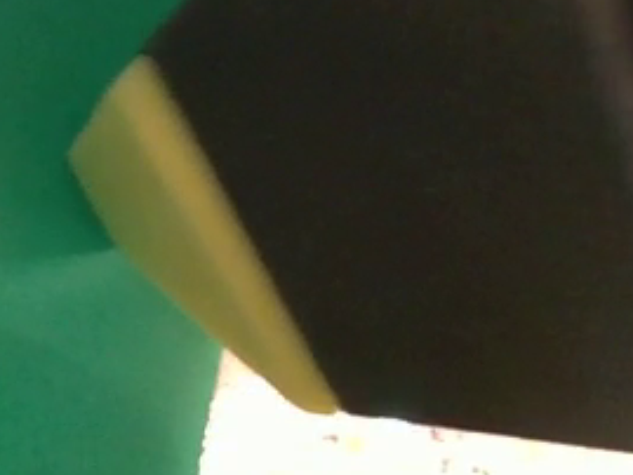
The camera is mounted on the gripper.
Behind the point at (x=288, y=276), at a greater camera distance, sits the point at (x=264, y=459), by 4.7 centimeters.
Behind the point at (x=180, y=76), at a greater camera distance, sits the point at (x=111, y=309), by 4.2 centimeters.
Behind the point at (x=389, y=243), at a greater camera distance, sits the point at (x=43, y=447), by 3.9 centimeters.
